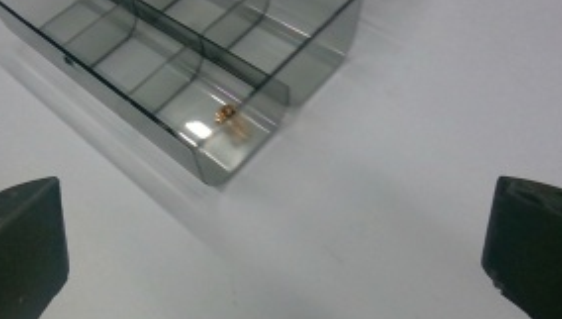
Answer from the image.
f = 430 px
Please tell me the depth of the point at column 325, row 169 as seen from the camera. 21.6 cm
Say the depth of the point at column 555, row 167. 21.6 cm
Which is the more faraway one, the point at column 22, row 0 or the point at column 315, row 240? the point at column 22, row 0
